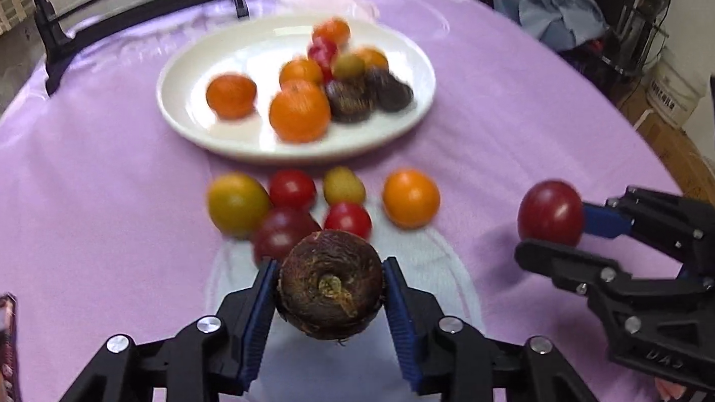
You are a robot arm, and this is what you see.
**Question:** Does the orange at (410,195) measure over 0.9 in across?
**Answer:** yes

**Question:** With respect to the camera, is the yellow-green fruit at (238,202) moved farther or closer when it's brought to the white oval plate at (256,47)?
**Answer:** farther

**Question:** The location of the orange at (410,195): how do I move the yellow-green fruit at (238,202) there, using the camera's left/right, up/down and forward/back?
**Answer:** 3.9 in to the right, 0.1 in up, 0.2 in forward

